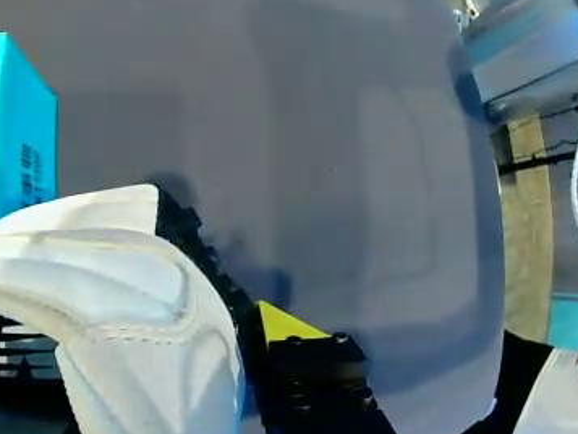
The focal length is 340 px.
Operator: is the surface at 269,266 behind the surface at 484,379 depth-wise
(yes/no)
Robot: no
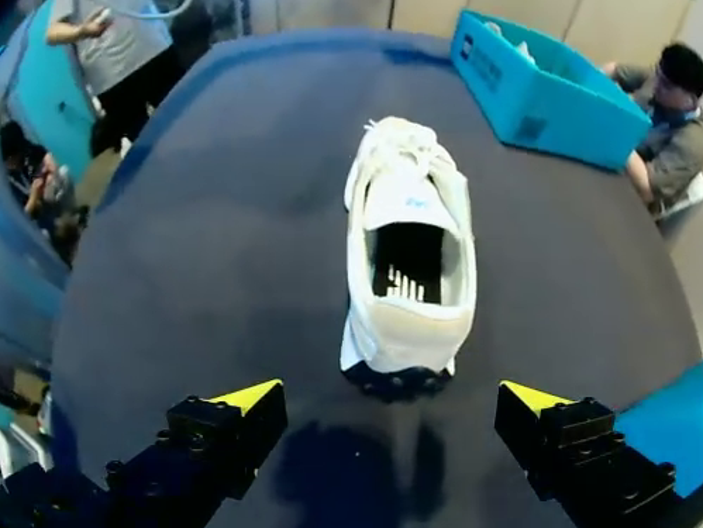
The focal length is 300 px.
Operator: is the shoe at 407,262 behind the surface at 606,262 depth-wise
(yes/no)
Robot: no
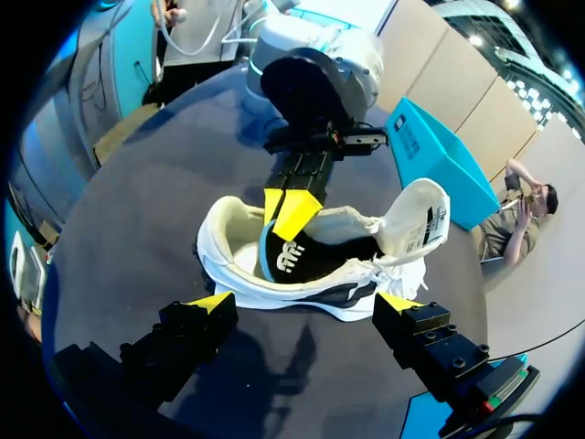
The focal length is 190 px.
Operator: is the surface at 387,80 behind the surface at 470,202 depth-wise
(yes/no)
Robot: yes
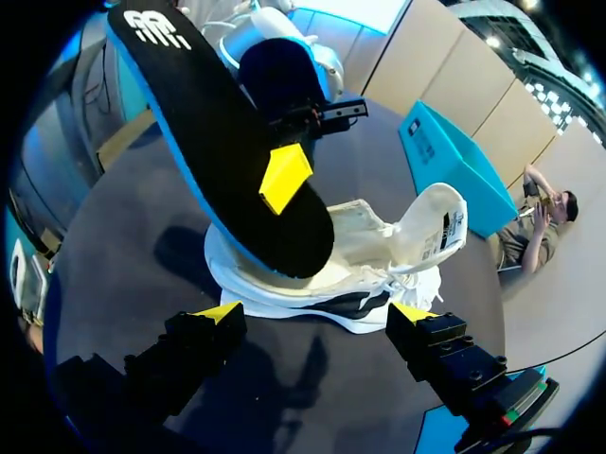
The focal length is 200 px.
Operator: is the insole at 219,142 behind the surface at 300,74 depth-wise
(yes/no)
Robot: no
